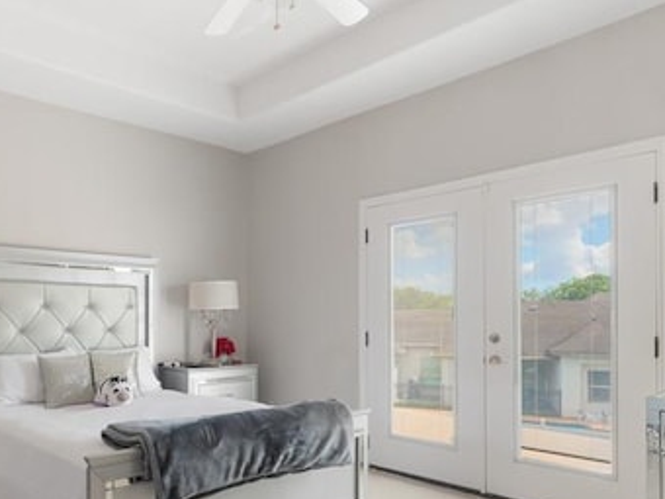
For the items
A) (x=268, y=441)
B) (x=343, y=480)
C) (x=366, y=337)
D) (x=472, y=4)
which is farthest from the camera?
(x=366, y=337)

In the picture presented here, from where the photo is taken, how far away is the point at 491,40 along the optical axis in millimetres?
3550

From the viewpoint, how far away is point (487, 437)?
12.1 feet

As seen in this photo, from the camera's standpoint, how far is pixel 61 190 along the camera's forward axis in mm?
3871

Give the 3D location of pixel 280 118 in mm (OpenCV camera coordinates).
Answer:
(-444, -1016, 4536)

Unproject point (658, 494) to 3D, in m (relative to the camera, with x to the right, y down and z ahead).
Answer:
(1.37, 1.07, 2.61)

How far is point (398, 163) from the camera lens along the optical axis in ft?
14.0

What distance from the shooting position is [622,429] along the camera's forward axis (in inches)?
129

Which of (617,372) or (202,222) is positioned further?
(202,222)

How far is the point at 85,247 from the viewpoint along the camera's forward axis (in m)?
3.96

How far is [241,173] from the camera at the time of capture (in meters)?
5.31

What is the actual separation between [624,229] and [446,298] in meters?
1.08

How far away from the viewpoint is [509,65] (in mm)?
3835

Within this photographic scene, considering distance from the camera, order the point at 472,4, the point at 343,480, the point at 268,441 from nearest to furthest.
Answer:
the point at 268,441 → the point at 343,480 → the point at 472,4

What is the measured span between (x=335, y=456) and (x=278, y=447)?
373 millimetres

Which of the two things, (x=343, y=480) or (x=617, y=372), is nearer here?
(x=343, y=480)

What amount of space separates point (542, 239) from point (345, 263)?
4.70 feet

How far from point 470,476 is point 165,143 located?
3438 mm

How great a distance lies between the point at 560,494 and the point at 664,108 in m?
2.14

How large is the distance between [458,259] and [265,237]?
1879mm

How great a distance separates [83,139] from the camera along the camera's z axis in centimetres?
406

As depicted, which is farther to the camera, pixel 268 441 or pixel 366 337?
pixel 366 337

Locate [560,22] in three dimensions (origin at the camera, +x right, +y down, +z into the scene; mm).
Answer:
(1161, -1183, 3434)
